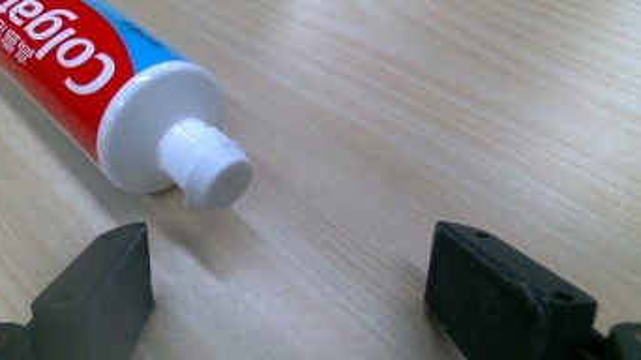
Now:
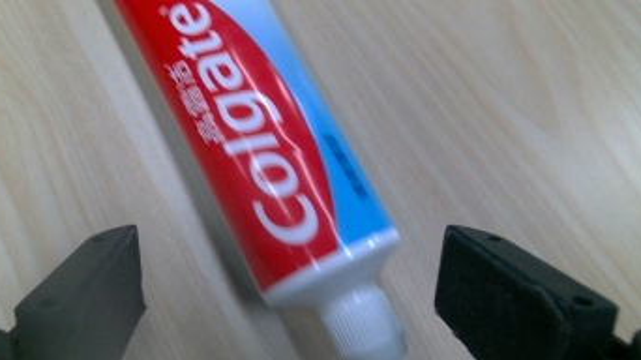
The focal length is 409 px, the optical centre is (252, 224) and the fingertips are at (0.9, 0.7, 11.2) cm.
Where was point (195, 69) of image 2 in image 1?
[6, 17]
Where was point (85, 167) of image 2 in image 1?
out of view
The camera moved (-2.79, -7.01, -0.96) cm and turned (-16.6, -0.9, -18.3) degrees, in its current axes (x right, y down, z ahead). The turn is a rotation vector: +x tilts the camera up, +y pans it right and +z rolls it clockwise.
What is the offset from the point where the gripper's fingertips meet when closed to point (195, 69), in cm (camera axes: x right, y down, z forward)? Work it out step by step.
In image 1: (6, 17)
Lens distortion: small
With the camera's turn undone = (6, 17) rotated by (16.6, 0.9, 18.3) degrees = (70, -251)
Disparity in y = -251 - 69 = -320 px
Pixels from centre = -251 - 224 = -475 px
Depth = (focal length × move down - pixels from centre × move ahead) / disparity = (409 × (-7.01) - (-475) × (-0.96)) / (-320) = (-2867.09 - 456) / (-320) = -3323.09 / (-320) = 10.4 cm
Right of the camera = (x - centre x) × depth / focal length = (195 - 252) × 10.4 / 409 = -1.4 cm
Down from the camera = (y - centre y) × depth / focal length = (69 - 224) × 10.4 / 409 = -3.9 cm
Offset = (right, down, depth) - fingertips = (-1.4, -3.9, 10.4) - (0.9, 0.7, 11.2) = (-2.3, -4.6, -0.8) cm
If I closed now, would that point be between the fingertips? no
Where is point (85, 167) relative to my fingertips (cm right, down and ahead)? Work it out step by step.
In image 1: out of view, so can't triangulate
Depth by eye ≈ 12.5 cm
Right of the camera = (x - centre x) × depth / focal length = (85 - 252) × 12.5 / 409 = -5.1 cm
Down from the camera = (y - centre y) × depth / focal length = (167 - 224) × 12.5 / 409 = -1.7 cm
Offset = (right, down, depth) - fingertips = (-5.1, -1.7, 12.5) - (0.9, 0.7, 11.2) = (-6.0, -2.4, 1.3) cm
If I closed now, would that point be between the fingertips? no
